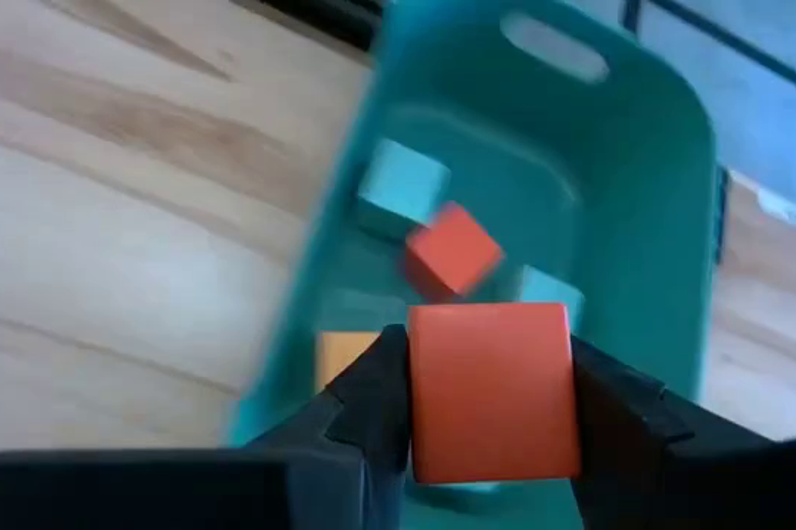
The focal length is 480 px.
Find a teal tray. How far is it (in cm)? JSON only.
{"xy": [650, 177], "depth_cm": 22.1}
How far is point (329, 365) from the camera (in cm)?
17.8
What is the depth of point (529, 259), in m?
0.247
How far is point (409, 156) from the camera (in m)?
0.201
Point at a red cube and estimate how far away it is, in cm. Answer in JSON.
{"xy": [488, 389], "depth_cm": 8.5}
